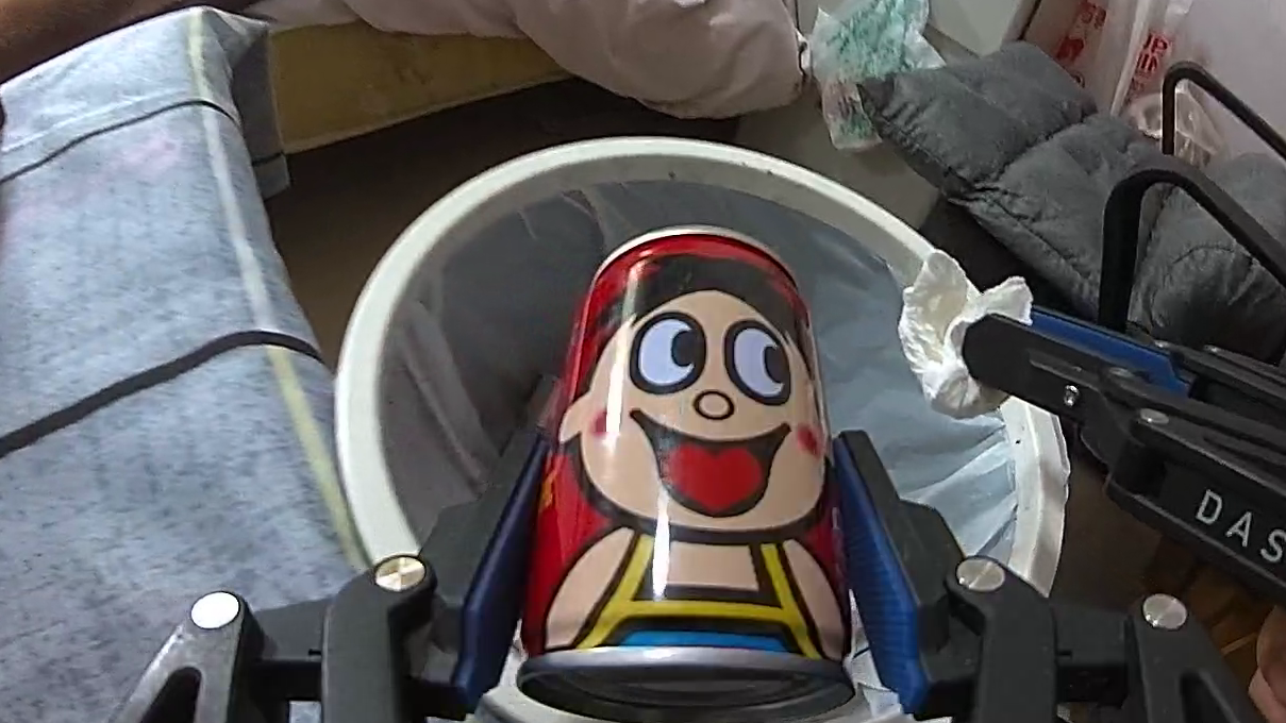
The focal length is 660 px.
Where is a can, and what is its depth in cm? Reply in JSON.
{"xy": [686, 595], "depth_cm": 7.4}
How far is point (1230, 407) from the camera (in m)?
0.136
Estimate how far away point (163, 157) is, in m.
0.210
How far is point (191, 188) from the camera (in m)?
0.203
